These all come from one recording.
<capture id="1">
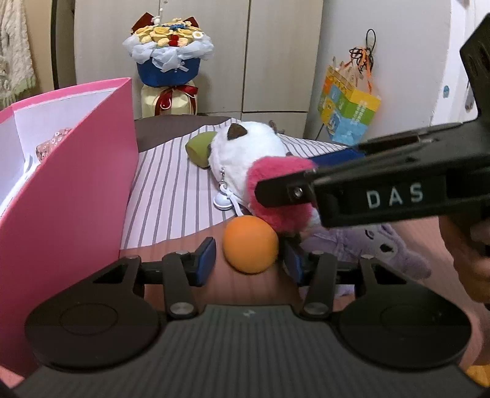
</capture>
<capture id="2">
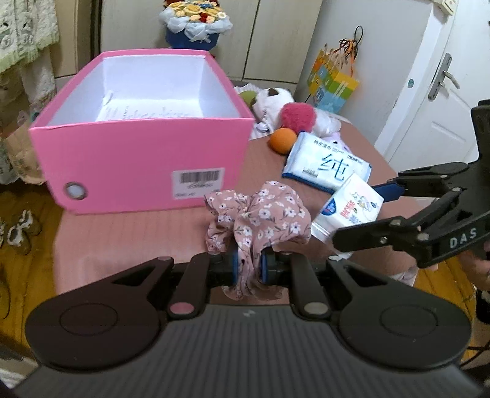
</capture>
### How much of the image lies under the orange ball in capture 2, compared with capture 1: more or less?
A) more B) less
A) more

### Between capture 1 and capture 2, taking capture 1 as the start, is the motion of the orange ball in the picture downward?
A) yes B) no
B) no

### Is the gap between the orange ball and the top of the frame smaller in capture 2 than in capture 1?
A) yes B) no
A) yes

